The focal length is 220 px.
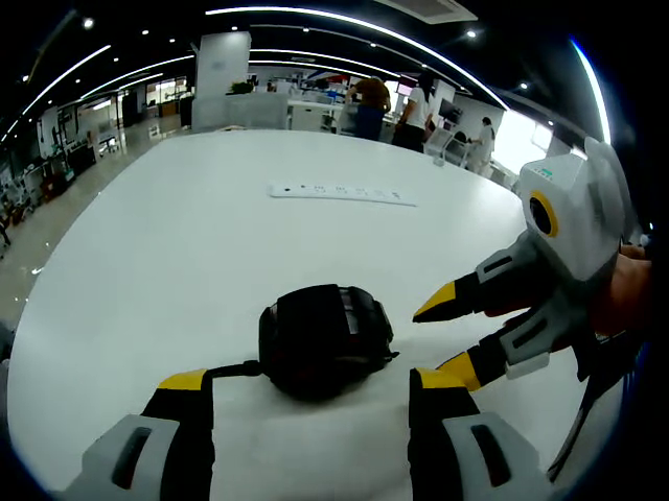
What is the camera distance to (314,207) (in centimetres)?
35.0

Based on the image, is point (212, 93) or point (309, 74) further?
point (309, 74)

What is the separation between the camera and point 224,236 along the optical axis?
268mm

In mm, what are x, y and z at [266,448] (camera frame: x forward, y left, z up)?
(117, 40, -134)

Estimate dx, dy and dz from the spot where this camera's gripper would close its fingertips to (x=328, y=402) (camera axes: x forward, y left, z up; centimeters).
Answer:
(3.6, -0.2, -5.0)

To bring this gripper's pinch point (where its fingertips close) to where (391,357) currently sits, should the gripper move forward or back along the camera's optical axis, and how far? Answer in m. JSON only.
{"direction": "forward", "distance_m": 0.057}

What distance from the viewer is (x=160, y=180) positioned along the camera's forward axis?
1.203ft

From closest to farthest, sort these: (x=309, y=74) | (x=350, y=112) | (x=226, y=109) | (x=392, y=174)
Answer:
(x=392, y=174) < (x=226, y=109) < (x=350, y=112) < (x=309, y=74)

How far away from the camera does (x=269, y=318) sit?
0.127 m

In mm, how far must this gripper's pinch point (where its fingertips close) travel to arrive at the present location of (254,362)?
77

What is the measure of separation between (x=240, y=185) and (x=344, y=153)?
382 millimetres

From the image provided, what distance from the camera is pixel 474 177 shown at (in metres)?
0.923

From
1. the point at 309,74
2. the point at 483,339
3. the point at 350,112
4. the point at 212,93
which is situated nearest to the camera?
the point at 483,339

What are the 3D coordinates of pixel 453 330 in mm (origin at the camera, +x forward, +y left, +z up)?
(218, -153, -77)

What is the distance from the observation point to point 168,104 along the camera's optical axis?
324.2cm

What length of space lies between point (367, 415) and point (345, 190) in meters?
0.379

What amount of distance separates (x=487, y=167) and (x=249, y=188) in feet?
14.389

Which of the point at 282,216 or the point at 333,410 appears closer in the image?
the point at 333,410

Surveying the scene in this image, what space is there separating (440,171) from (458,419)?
0.938 metres

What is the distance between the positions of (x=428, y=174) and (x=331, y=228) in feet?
1.826

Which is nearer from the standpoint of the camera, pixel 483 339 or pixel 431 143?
pixel 483 339

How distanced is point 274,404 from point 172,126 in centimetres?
567.8

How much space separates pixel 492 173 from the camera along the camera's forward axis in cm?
327.5

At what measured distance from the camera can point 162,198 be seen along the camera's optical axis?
31.5cm

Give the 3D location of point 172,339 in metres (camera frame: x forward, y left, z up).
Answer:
(0.161, 0.135, -0.069)

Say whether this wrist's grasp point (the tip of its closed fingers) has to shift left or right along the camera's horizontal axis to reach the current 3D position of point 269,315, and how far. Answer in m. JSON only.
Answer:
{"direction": "left", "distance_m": 0.035}

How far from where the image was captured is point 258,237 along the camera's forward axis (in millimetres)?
277
